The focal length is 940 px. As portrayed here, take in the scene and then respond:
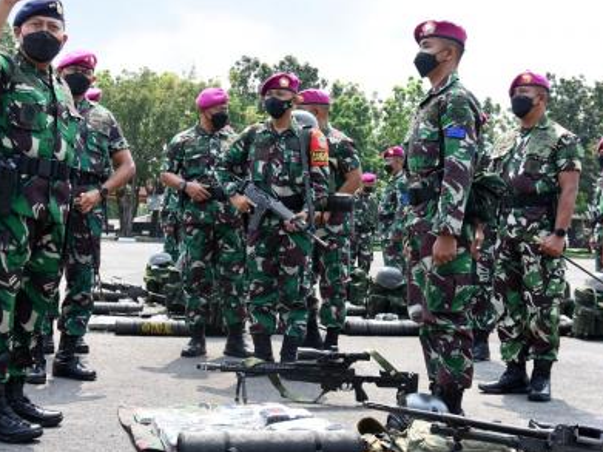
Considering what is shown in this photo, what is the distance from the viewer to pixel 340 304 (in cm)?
944

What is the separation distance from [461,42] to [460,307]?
1.65 metres

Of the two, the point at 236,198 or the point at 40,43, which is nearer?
the point at 40,43

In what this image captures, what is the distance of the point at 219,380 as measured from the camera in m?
7.49

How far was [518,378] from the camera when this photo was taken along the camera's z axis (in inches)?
289

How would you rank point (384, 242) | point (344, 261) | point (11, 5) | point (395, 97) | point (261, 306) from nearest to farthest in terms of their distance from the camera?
point (11, 5) → point (261, 306) → point (344, 261) → point (384, 242) → point (395, 97)

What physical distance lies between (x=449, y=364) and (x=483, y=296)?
3972mm

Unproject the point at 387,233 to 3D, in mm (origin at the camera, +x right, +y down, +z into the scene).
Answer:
(1563, 140, 16987)

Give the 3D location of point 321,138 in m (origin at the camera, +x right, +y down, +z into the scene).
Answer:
(0.17, -0.76, 8.07)

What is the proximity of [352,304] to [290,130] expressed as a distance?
553 cm

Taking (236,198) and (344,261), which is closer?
(236,198)

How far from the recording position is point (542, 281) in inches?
283

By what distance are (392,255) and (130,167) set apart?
9086mm

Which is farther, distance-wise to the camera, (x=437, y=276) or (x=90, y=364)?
(x=90, y=364)

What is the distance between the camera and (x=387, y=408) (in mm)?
3592

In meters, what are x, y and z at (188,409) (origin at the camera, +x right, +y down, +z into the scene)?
(-0.67, 1.09, 5.68)

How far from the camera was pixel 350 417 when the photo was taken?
6.02m

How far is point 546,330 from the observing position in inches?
281

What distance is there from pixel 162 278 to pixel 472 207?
22.6 ft

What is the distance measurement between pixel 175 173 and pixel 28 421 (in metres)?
4.10

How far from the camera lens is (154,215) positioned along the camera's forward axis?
43000mm

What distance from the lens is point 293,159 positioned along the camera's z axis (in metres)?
7.89

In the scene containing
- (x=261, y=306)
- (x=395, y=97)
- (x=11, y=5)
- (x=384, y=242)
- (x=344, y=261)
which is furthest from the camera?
(x=395, y=97)
